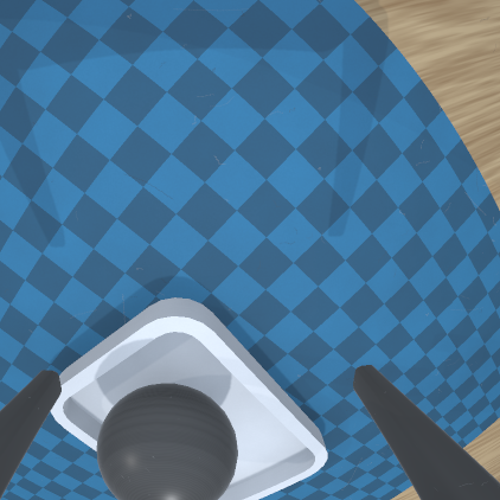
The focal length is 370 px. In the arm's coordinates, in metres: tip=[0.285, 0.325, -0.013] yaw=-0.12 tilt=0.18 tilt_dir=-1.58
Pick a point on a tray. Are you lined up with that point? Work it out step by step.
Tray: at (197, 369)
Spot straight below the gripper: (204, 327)
Offset right in the image ≈ -0.004 m
Offset up in the image ≈ -0.033 m
Image right, in the arm's axes = (cos(yaw), sin(yaw)) = (cos(-0.12), sin(-0.12)) = (0.993, -0.120)
Image up, in the arm's axes = (-sin(yaw), cos(yaw)) = (0.120, 0.993)
Move = offset right * image right + offset up * image up = -0.004 * (0.993, -0.120) + (-0.033) * (0.120, 0.993) = (-0.008, -0.032) m
Target = tip + move = (0.285, 0.325) + (-0.008, -0.032) = (0.277, 0.293) m
Length of the move = sqrt((-0.008)^2 + (-0.032)^2) = 0.033 m
Lined up (within 0.02 m)? 0.033 >= 0.02, so no
